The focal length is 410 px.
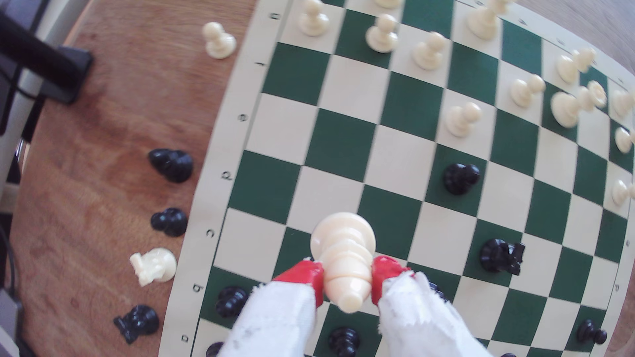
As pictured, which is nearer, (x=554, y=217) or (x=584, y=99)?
(x=584, y=99)

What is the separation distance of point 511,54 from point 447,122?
7.9 cm

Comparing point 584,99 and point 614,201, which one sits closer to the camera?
point 584,99

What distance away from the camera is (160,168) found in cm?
21.0

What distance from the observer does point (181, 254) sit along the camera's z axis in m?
0.23

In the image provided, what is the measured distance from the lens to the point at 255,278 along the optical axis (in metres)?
0.24

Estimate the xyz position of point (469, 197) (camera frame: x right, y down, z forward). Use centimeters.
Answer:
(8.6, 0.7, 24.5)

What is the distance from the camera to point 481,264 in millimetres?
242

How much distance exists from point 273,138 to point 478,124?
13.1 centimetres

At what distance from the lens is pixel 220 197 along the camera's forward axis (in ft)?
0.78

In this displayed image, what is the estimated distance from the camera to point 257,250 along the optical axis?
23.7cm

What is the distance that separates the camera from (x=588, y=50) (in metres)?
0.22

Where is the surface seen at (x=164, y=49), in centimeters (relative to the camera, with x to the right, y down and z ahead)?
(-11.8, -9.6, 24.8)

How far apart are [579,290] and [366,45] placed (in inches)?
9.32

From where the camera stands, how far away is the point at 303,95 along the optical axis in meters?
0.25

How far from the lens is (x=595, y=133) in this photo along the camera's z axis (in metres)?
0.25

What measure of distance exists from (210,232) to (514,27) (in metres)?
0.26

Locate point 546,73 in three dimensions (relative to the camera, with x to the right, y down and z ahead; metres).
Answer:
(0.158, -0.084, 0.254)

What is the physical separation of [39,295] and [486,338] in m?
0.34

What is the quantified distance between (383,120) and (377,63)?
38 millimetres
